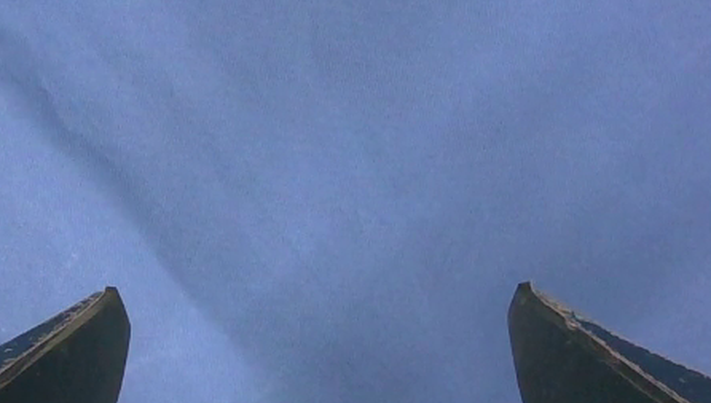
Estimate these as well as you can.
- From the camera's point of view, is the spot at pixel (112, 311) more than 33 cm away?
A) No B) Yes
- A
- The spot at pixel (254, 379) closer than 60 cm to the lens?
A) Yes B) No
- A
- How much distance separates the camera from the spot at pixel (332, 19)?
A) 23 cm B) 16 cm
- A
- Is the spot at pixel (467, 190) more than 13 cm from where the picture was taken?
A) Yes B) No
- A
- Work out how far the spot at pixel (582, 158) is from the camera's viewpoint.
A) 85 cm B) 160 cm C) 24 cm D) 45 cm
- C
